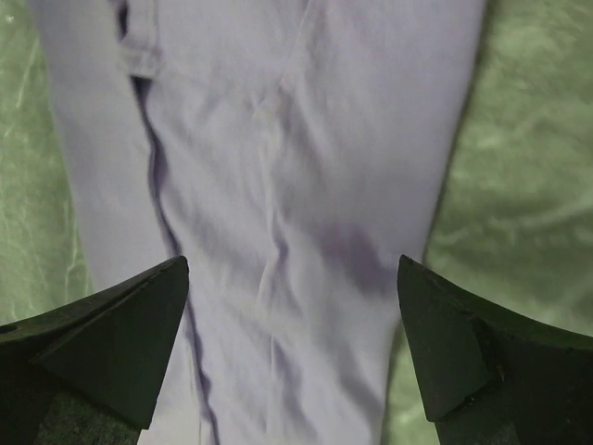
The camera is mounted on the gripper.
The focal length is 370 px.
point 380,190 depth from viewpoint:
16.5 cm.
point 559,295 depth from viewpoint:
14.4 cm.
point 205,52 depth from viewpoint:
18.9 cm.
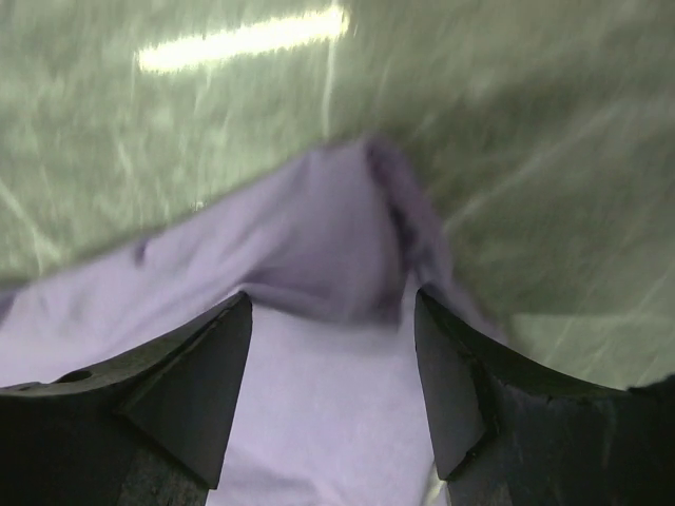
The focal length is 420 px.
point 436,140 depth from viewpoint:
12.0 cm.
point 609,307 depth from viewpoint:
13.6 cm.
point 369,258 depth from viewpoint:
14.2 cm.
